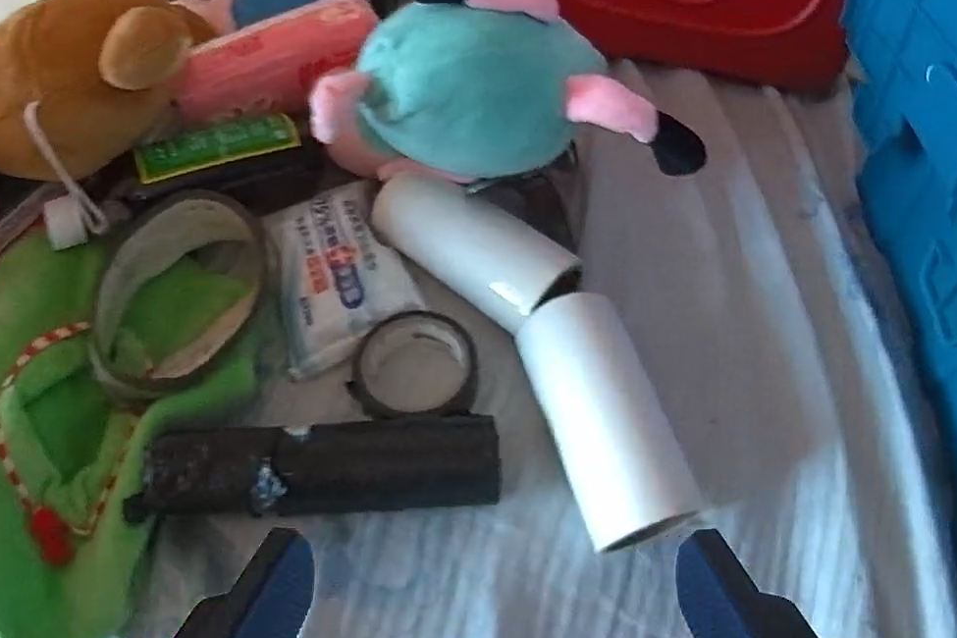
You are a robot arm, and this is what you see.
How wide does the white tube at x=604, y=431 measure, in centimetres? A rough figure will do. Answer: approx. 4 centimetres
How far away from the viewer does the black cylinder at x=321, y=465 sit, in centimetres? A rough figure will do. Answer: approx. 21 centimetres
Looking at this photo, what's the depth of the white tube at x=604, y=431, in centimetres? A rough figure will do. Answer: approx. 22 centimetres
